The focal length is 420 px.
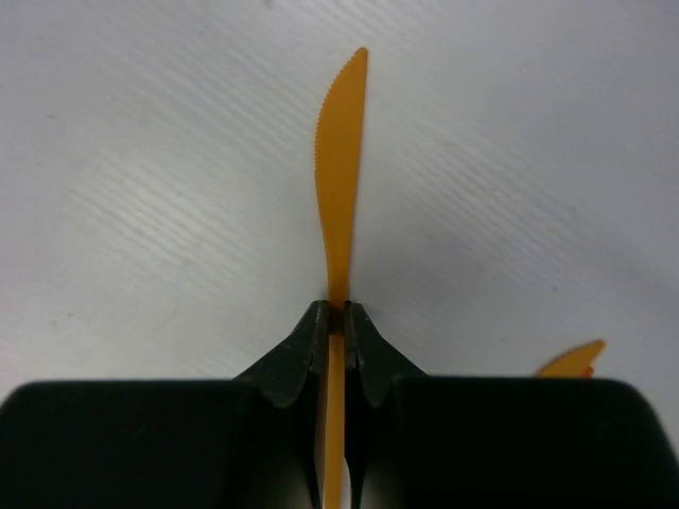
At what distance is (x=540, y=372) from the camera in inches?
6.06

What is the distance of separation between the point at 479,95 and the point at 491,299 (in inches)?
2.66

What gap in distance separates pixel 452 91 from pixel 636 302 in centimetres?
9.7

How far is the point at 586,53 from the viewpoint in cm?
11.8

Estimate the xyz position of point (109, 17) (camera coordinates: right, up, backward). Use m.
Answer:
(-0.066, 0.069, -0.121)

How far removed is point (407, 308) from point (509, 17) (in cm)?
9.4

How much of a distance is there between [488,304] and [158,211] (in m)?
0.118

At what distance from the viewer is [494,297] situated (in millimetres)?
145

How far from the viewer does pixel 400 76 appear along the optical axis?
0.122 metres

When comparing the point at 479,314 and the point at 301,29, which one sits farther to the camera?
the point at 479,314

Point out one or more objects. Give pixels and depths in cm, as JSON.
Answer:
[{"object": "orange knife", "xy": [341, 180], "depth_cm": 13.3}]

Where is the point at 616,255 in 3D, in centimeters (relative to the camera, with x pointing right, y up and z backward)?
(9.4, -0.1, -13.8)

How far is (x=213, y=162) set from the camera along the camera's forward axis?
134mm

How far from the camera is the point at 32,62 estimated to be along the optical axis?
12.6cm

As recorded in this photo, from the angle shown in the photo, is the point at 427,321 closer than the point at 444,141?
No

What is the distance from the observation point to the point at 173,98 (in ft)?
0.418

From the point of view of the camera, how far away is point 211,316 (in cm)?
15.3
